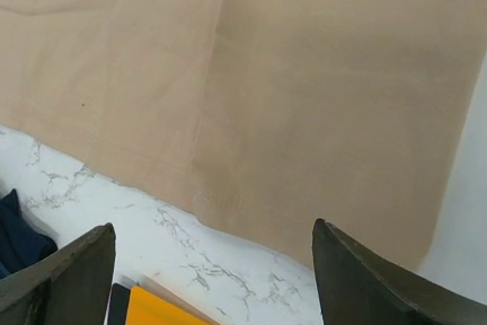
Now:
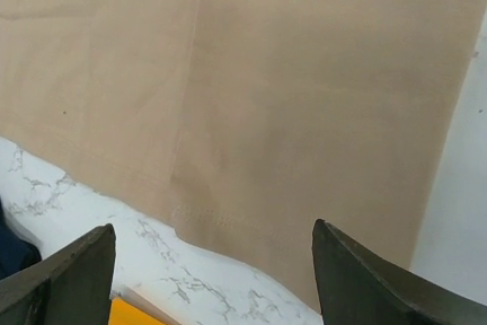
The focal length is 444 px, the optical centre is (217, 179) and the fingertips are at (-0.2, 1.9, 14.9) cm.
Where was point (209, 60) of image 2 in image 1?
[229, 47]
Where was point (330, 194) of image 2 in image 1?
[351, 174]
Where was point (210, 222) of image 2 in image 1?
[230, 207]
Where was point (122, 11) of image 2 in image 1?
[141, 3]
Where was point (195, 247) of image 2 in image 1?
[216, 232]
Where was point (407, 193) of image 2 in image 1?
[428, 171]
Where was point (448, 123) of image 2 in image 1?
[468, 101]
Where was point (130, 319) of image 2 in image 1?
[148, 307]
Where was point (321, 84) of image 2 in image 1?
[341, 66]
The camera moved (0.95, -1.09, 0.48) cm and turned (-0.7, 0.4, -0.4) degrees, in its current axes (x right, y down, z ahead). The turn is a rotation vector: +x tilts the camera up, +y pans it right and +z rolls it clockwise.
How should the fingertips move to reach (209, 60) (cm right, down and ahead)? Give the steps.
In image 1: (229, 47)
Lens distortion: small
With the camera's turn undone = (229, 47) rotated by (0.7, -0.4, 0.4) degrees = (227, 41)
Disparity in y = 41 - 60 = -19 px
Pixels from centre = 41 - 179 = -138 px
Depth = (focal length × move down - pixels from centre × move ahead) / disparity = (444 × (-1.09) - (-138) × 0.48) / (-19) = (-483.96 - (-66.24)) / (-19) = -417.72 / (-19) = 22.0 cm
Right of the camera = (x - centre x) × depth / focal length = (209 - 217) × 22.0 / 444 = -0.4 cm
Down from the camera = (y - centre y) × depth / focal length = (60 - 179) × 22.0 / 444 = -5.9 cm
From the fingertips = (right, down, depth) - fingertips = (-0.4, -5.9, 22.0) - (-0.2, 1.9, 14.9) = (-0.2, -7.8, 7.1) cm
Would closing now pinch that exact spot? no
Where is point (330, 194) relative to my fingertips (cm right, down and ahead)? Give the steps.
In image 1: (351, 174)
Lens distortion: small
With the camera's turn undone = (351, 174) rotated by (0.7, -0.4, 0.4) degrees = (348, 170)
Disparity in y = 170 - 194 = -24 px
Pixels from centre = 170 - 179 = -9 px
Depth = (focal length × move down - pixels from centre × move ahead) / disparity = (444 × (-1.09) - (-9) × 0.48) / (-24) = (-483.96 - (-4.32)) / (-24) = -479.64 / (-24) = 20.0 cm
Right of the camera = (x - centre x) × depth / focal length = (330 - 217) × 20.0 / 444 = 5.1 cm
Down from the camera = (y - centre y) × depth / focal length = (194 - 179) × 20.0 / 444 = 0.7 cm
From the fingertips = (right, down, depth) - fingertips = (5.1, 0.7, 20.0) - (-0.2, 1.9, 14.9) = (5.3, -1.2, 5.1) cm
Would closing now pinch that exact spot? no
